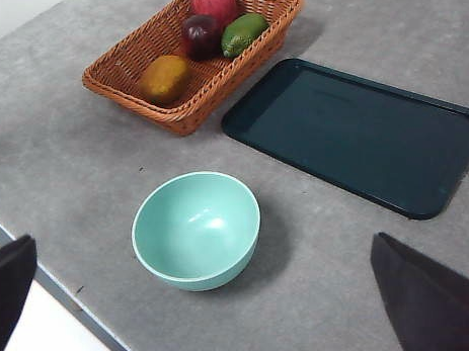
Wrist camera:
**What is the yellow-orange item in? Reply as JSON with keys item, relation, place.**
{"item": "yellow-orange item", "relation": "in", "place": "wicker basket"}

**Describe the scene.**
A mint green bowl, a dark rectangular tray and a brown wicker basket sit on a mottled grey surface. The basket holds several pieces of produce in yellow-orange, dark purple, red and green. Dark gripper parts show at the left and right edges.

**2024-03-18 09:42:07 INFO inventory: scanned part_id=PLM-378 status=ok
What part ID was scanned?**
The scanned part ID was PLM-378.

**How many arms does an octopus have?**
An octopus has eight arms.

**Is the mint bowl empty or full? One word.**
Empty

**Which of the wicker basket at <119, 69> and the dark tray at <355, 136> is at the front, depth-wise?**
the dark tray

